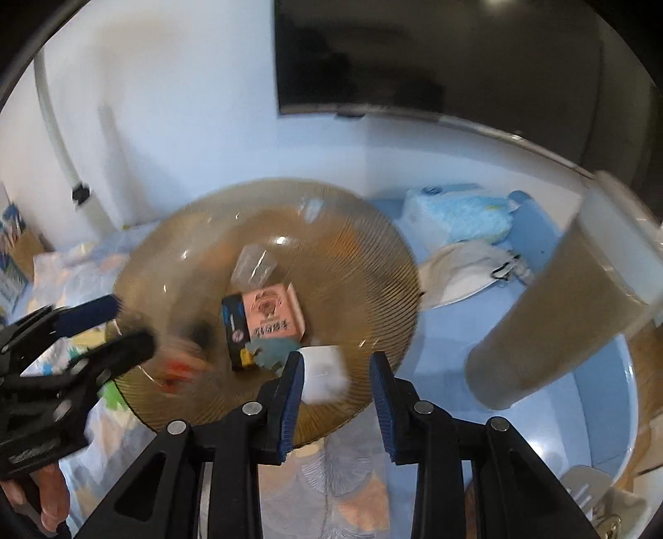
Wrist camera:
Q: How far from the camera would you say the point at (539, 232) is? Tell me briefly.
A: Roughly 24.8 cm from the viewpoint.
Q: Which is farther out, the point at (222, 388) or the point at (531, 224)? Tell me briefly.
A: The point at (531, 224) sits farther back.
Q: What depth would a depth sensor at the camera report for the point at (510, 214)? Tell me briefly.
A: About 27.9 cm.
Q: What distance is the point at (138, 302) from the camera at? Tell me briefly.
A: The point at (138, 302) sits about 19.3 cm away.
Q: How far are the point at (539, 232) and the point at (531, 224) from each other? Tell me briefly.
A: ~1.7 cm
Q: Which is closer to the camera if you compare the point at (360, 167) and the point at (388, 370)? Tell me briefly.
A: Looks like the point at (388, 370).
Q: For the log: distance between the point at (138, 302) and the point at (510, 214)? Tell me briefly.
A: Straight line: 45.3 cm.
Q: Tell me how far it is between the point at (388, 370) and the point at (360, 167). Tell me briefly.
A: The distance is about 30.9 cm.
